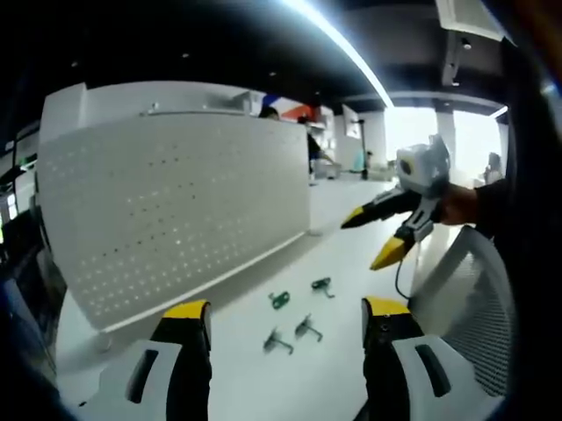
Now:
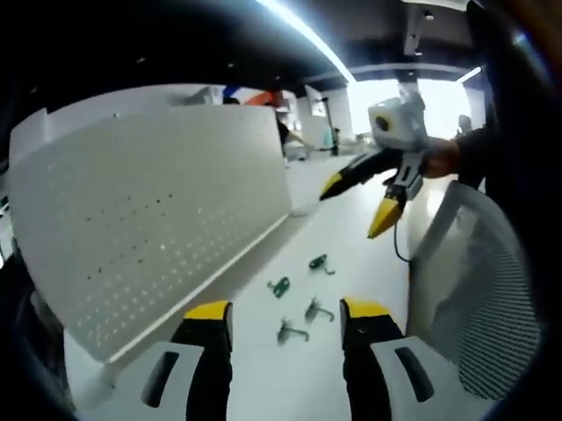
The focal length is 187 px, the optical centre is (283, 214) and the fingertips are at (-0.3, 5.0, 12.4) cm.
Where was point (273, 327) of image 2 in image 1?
[263, 336]
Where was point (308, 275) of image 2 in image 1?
[309, 294]
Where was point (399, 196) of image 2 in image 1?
[405, 236]
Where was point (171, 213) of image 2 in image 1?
[190, 212]
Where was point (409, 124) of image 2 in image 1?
[429, 171]
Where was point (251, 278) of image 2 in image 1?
[255, 287]
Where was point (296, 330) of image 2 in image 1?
[283, 342]
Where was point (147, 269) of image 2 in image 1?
[160, 259]
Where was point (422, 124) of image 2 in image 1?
[443, 170]
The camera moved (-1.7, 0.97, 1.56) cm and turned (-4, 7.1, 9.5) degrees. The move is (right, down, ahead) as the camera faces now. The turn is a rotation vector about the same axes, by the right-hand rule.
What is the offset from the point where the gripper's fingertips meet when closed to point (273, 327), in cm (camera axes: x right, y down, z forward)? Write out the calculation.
Same point in image 1: (263, 336)
Lens distortion: too large to triangulate
Depth by eye ≈ 24.4 cm
Right of the camera ≈ -1.5 cm
Down from the camera ≈ 17.0 cm
From the fingertips = (right, down, depth) - fingertips = (-1.5, 17.0, 24.4) - (-0.3, 5.0, 12.4) = (-1.2, 12.0, 12.0) cm
Between the fingers? no
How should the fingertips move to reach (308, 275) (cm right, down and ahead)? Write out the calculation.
Same point in image 1: (309, 294)
Lens distortion: too large to triangulate
Depth by eye ≈ 34.2 cm
Right of the camera ≈ 4.7 cm
Down from the camera ≈ 11.7 cm
From the fingertips = (right, down, depth) - fingertips = (4.7, 11.7, 34.2) - (-0.3, 5.0, 12.4) = (5.0, 6.7, 21.8) cm
Between the fingers? no
